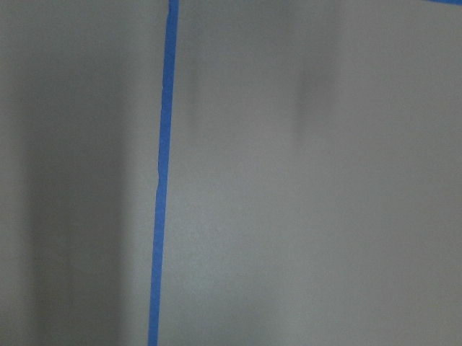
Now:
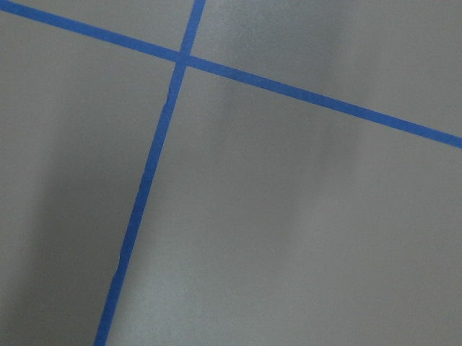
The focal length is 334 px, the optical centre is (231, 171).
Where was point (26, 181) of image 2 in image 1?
[55, 117]
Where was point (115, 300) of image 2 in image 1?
[163, 210]
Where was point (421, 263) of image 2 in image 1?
[439, 130]
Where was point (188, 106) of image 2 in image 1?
[191, 13]
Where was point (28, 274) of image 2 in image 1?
[81, 201]
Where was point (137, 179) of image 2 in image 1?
[158, 97]
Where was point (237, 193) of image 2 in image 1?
[255, 93]
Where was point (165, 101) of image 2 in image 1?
[168, 12]
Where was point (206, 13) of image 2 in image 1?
out of view
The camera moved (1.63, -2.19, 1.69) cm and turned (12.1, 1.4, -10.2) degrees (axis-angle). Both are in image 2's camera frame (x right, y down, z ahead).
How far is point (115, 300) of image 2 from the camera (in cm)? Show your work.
Match in image 1: (163, 210)
Lens distortion: small
Without the rotation = (163, 210) rotated by (-12.1, -1.4, 10.2) degrees = (139, 270)
Disparity in y = 270 - 300 = -30 px
Pixels from centre = 270 - 171 = 99 px
Depth = (focal length × move down - pixels from centre × move ahead) / disparity = (334 × (-2.19) - 99 × 1.69) / (-30) = (-731.46 - 167.31) / (-30) = -898.77 / (-30) = 30.0 cm
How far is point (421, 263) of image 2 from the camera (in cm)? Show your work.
Match in image 1: (439, 130)
Lens distortion: small
Without the rotation = (439, 130) rotated by (-12.1, -1.4, 10.2) degrees = (427, 237)
Disparity in y = 237 - 263 = -26 px
Pixels from centre = 237 - 171 = 66 px
Depth = (focal length × move down - pixels from centre × move ahead) / disparity = (334 × (-2.19) - 66 × 1.69) / (-26) = (-731.46 - 111.54) / (-26) = -843 / (-26) = 32.4 cm
